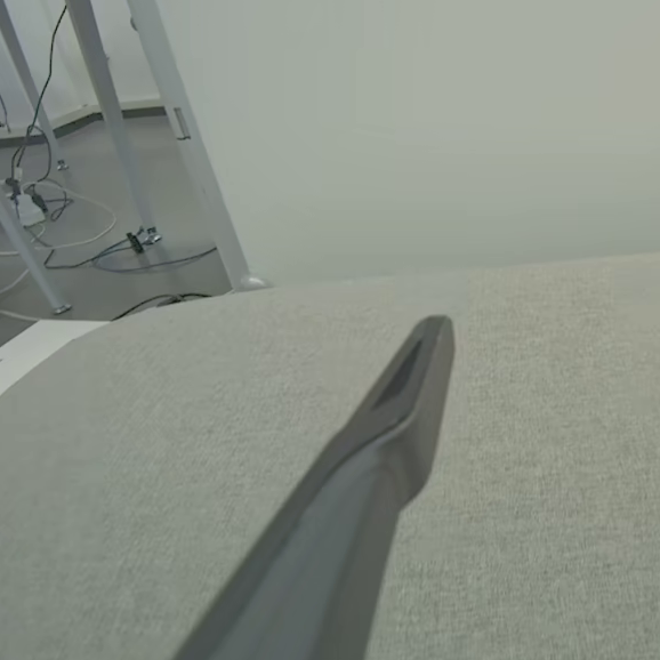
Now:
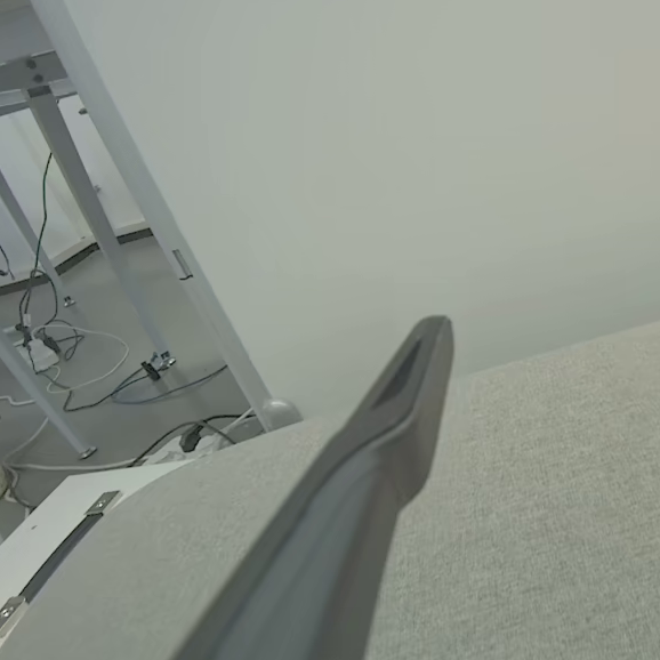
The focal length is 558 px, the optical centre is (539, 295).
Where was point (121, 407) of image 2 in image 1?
[101, 272]
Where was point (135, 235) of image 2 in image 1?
[141, 112]
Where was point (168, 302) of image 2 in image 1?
[162, 182]
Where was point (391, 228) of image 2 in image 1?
[392, 125]
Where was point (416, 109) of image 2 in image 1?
[436, 6]
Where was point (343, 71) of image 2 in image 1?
out of view
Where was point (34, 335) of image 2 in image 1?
[24, 190]
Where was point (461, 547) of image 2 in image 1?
hidden
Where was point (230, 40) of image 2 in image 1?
out of view
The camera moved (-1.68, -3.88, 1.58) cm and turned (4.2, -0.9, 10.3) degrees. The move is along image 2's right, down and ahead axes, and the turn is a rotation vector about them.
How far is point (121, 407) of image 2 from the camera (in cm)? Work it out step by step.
In image 1: (101, 272)
Lens distortion: too large to triangulate
Estimated depth: about 130.8 cm
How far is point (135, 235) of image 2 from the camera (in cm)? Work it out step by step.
In image 1: (141, 112)
Lens distortion: too large to triangulate
Estimated depth: about 271.7 cm
